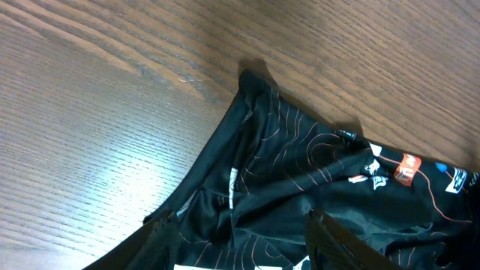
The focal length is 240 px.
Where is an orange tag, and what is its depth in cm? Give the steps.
Location: (406, 172)
Edges: (401, 182), (413, 156)
Span in pixels = sqrt((413 - 401)^2 + (182 - 156)^2) = 29 px
True span: about 3.4 cm
Depth = focal length * true span / span in pixels = 240 * 3.4 / 29 = 28.1 cm
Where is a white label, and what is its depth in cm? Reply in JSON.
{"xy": [234, 172], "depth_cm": 23.0}
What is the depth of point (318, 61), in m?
0.243
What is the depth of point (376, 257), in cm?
6.2
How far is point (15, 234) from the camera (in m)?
0.216
